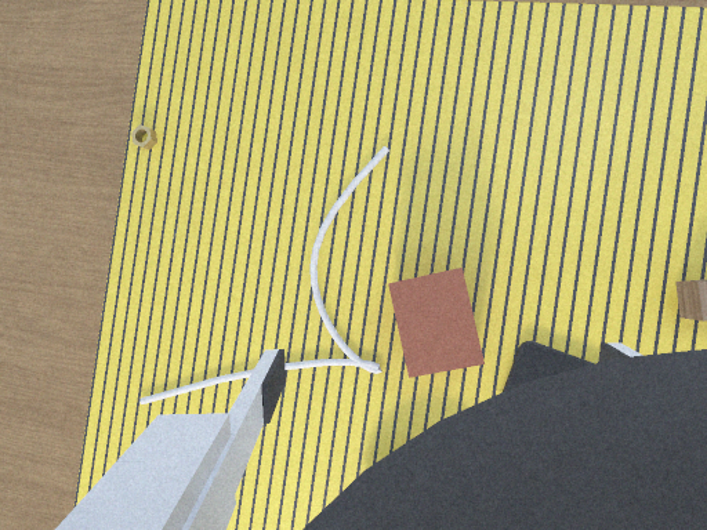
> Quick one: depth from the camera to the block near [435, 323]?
313 mm
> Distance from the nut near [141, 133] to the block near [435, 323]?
330 mm
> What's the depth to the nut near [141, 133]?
414 mm
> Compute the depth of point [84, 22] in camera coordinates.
1429 mm
